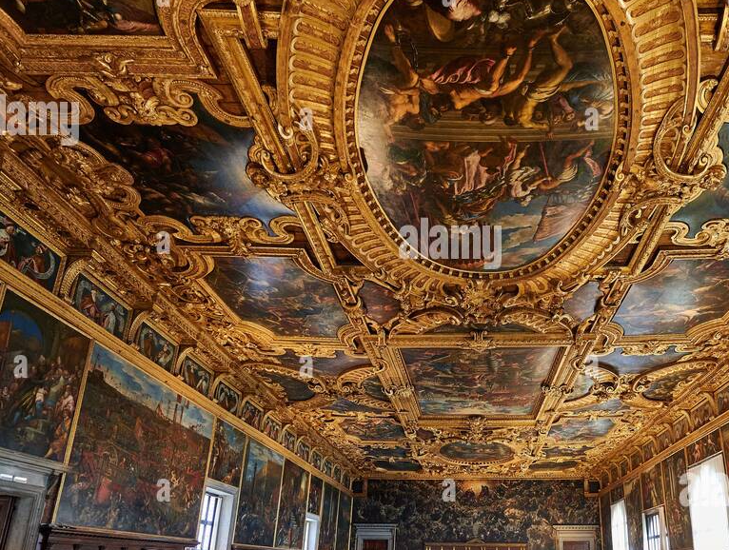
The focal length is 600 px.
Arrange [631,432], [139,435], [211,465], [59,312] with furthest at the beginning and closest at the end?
[631,432] > [211,465] > [139,435] > [59,312]

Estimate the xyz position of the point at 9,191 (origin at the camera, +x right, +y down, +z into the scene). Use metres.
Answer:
(-5.68, -1.34, 10.74)

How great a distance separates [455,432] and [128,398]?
15.7 m

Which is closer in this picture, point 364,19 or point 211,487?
point 364,19

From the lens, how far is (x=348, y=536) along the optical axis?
37.8m

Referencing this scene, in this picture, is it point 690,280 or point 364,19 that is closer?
point 364,19

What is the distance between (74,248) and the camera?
41.0ft

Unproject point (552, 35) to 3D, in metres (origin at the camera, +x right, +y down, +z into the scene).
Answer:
(2.33, -2.95, 7.19)

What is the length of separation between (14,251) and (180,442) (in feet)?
24.9

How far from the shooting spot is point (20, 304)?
36.9 feet

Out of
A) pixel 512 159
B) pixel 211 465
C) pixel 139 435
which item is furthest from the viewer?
pixel 211 465

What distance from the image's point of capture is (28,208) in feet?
36.9

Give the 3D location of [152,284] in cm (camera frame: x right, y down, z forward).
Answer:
(-463, 24, 1428)

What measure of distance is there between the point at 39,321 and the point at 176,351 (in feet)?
17.5

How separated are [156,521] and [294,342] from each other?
5.55 metres

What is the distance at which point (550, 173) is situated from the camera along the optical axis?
9456 mm

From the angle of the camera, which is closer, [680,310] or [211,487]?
[680,310]

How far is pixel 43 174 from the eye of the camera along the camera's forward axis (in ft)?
35.2

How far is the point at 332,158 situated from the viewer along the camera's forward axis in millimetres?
9595

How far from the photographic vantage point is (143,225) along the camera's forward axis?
12060 mm

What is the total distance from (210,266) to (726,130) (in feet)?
33.4

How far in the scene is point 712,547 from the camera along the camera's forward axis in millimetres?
19149

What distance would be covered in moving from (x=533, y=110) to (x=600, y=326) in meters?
8.26
